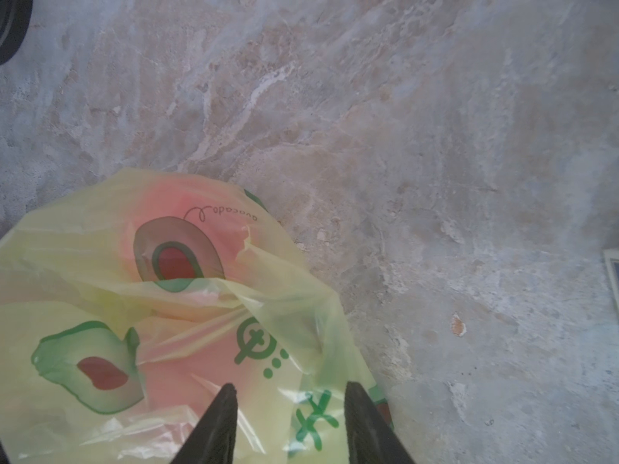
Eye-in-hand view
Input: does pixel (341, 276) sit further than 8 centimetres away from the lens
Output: Yes
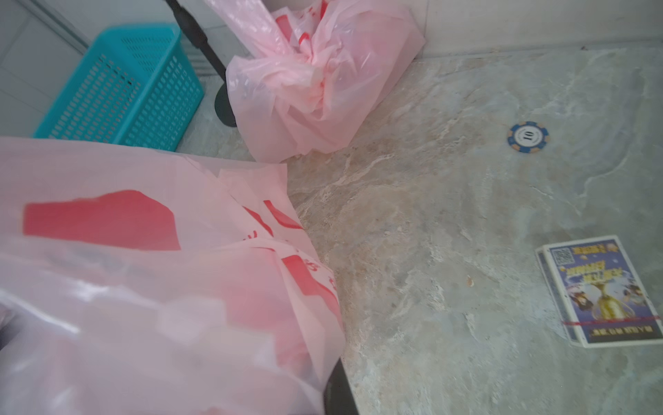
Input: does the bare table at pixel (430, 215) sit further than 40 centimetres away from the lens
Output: No
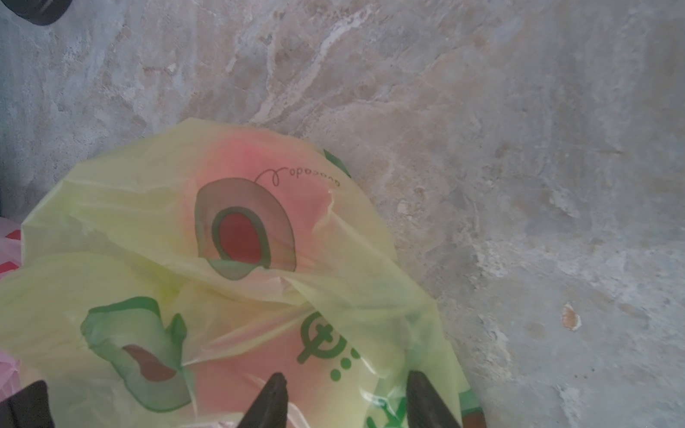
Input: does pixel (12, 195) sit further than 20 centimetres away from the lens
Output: Yes
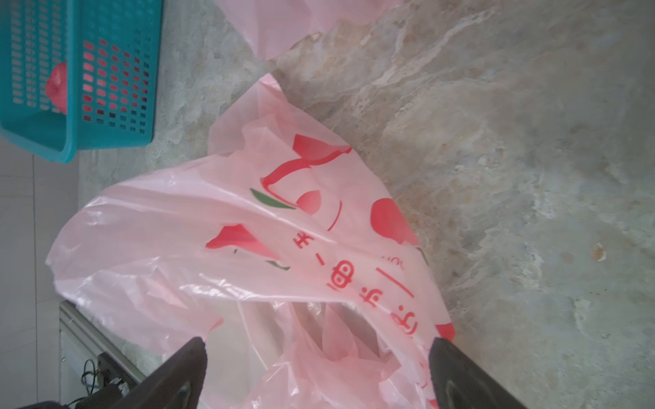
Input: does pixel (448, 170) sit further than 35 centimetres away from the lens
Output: No
